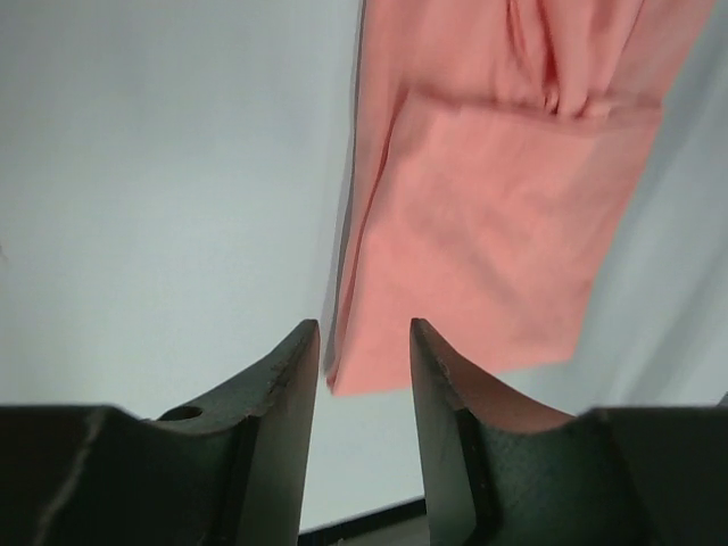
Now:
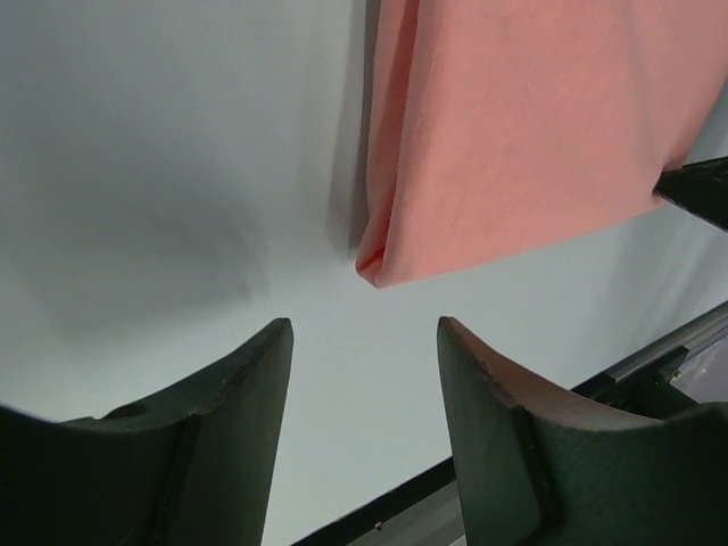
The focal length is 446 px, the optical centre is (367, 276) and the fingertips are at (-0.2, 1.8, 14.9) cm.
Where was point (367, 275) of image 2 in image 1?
[329, 388]
